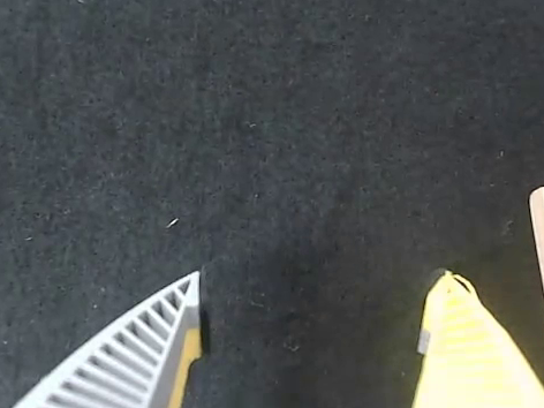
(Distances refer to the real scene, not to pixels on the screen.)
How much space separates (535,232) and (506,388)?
8.6 centimetres

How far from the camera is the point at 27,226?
0.17 m

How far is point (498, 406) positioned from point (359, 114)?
108mm

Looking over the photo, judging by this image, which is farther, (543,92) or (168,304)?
(543,92)

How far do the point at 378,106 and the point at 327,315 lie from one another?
0.07 m

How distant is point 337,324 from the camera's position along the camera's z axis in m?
0.16

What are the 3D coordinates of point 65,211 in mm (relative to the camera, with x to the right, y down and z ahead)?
(-69, 2, 170)

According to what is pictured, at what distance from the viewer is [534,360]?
157mm

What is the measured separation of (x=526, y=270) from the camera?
6.44 inches

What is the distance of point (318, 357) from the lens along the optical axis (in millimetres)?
158

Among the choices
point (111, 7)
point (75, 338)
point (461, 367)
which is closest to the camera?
point (461, 367)

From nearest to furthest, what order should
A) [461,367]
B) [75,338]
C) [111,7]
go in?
[461,367] → [75,338] → [111,7]

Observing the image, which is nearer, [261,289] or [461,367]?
[461,367]

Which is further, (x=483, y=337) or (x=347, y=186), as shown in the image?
(x=347, y=186)

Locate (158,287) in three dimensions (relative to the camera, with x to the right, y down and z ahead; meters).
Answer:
(-0.036, 0.026, 0.164)

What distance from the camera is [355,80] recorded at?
0.591 ft

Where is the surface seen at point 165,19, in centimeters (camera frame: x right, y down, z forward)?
(-3.9, -6.7, 18.8)

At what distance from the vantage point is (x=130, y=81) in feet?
0.60

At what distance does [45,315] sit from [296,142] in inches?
3.87

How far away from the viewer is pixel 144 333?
0.343 feet

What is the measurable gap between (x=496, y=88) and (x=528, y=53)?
1.7cm

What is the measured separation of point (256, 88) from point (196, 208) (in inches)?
1.83

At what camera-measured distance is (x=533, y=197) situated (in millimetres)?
167
